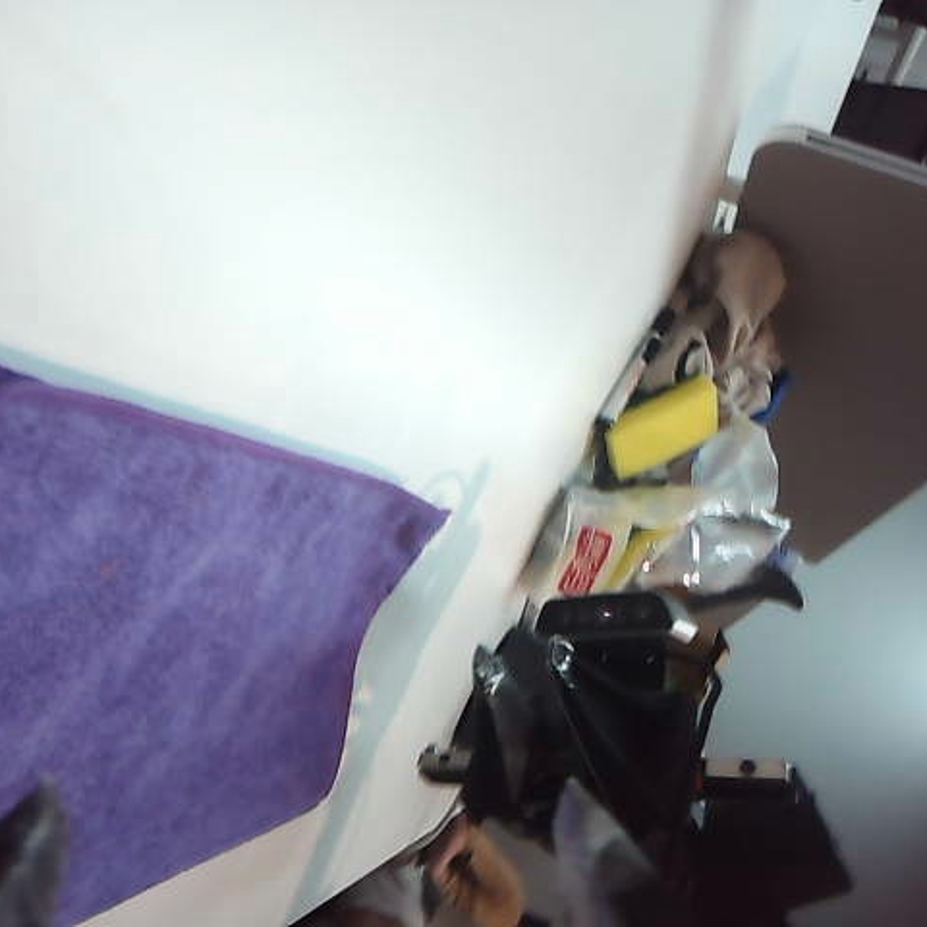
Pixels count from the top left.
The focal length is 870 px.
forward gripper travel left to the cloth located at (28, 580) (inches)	2.9
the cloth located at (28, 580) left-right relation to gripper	left
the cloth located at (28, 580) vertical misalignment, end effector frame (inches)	0.9 down
